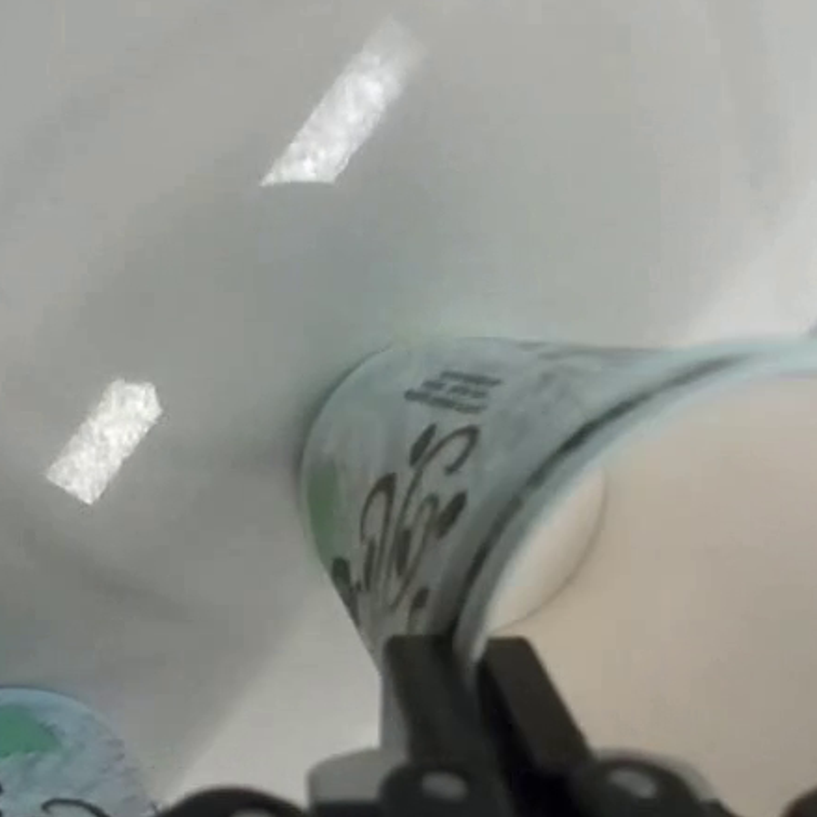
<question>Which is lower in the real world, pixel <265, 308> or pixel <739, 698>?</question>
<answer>Pixel <265, 308>.</answer>
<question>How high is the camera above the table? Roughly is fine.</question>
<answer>26 centimeters.</answer>
